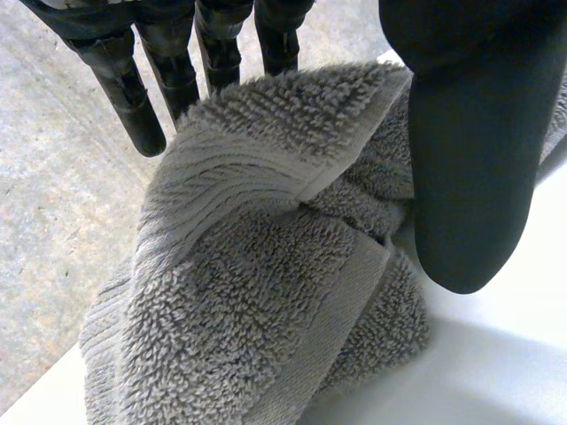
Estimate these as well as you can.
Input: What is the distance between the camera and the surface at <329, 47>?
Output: approx. 91.3 cm
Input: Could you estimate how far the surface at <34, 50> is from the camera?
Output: approx. 59.9 cm
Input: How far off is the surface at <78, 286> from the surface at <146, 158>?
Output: approx. 26.5 cm
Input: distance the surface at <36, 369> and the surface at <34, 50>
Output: approx. 54.5 cm
